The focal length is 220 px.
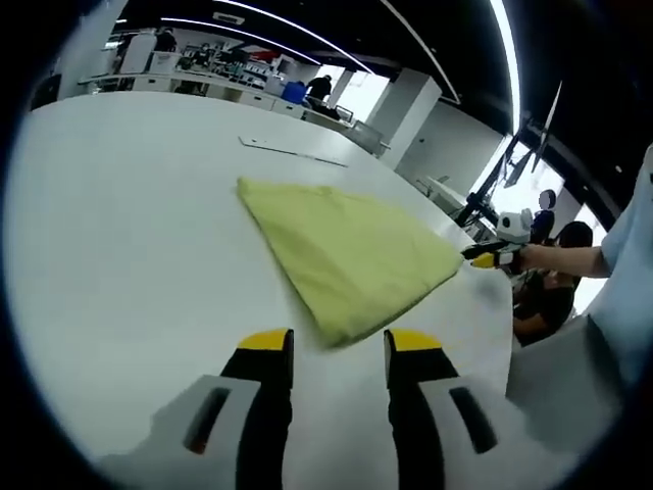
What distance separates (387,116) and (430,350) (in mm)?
4750

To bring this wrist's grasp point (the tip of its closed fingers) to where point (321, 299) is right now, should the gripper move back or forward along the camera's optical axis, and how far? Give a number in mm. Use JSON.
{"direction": "forward", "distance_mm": 37}

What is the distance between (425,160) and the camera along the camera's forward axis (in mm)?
4517

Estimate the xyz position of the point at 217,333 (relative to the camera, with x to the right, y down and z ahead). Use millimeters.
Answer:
(-70, 55, 104)

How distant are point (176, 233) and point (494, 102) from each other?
194.67 inches

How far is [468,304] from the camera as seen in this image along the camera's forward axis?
0.281 m

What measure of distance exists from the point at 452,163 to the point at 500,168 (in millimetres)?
4140

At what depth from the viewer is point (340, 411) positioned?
3.87 inches

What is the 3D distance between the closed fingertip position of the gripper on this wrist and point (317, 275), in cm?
6.0

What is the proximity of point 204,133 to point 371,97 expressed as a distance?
5.790m

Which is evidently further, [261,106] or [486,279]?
[261,106]

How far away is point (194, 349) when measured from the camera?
8.8 cm

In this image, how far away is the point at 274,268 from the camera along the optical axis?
0.169 m

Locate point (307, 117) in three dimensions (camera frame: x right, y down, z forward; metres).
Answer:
(-0.377, -1.584, 2.466)

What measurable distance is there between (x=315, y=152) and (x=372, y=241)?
0.356 m

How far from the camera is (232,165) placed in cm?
27.0

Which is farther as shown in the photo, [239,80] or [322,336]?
[239,80]

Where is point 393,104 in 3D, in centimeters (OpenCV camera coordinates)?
(118.9, -283.5, 376.7)

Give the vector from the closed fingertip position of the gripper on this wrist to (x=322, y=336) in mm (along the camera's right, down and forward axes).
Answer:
(-7, 17, 15)

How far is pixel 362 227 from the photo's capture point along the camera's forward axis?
11.49 inches

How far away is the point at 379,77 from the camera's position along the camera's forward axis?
454.0 centimetres

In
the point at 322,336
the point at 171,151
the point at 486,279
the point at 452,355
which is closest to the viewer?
the point at 322,336

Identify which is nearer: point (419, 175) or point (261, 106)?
point (261, 106)

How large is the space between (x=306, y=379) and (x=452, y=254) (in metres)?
0.398

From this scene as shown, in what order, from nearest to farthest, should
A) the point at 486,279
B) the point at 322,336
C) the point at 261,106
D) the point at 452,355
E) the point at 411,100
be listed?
the point at 322,336 < the point at 452,355 < the point at 486,279 < the point at 261,106 < the point at 411,100

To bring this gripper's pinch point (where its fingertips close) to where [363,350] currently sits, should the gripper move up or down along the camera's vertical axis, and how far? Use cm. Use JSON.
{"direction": "down", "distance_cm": 3.2}

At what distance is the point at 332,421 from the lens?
91mm
